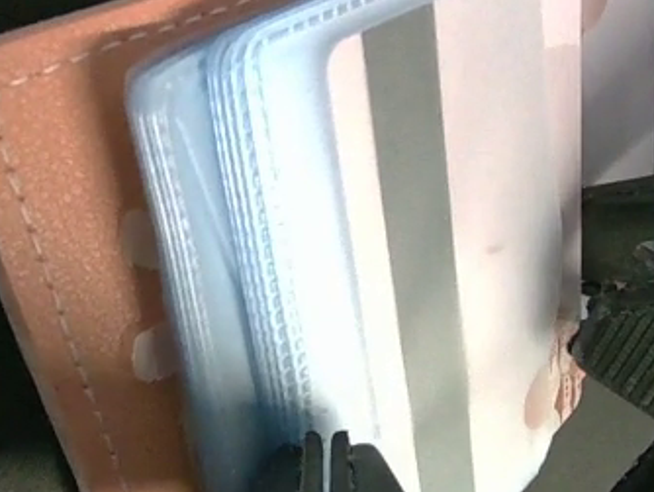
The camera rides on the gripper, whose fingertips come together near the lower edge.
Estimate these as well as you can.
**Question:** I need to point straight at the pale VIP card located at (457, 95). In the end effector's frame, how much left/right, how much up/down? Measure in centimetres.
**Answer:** The alignment correction needed for the pale VIP card located at (457, 95) in the tool frame is 1.6cm to the right and 4.4cm up.

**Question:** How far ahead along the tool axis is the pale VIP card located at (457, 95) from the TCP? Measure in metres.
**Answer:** About 0.019m along the axis.

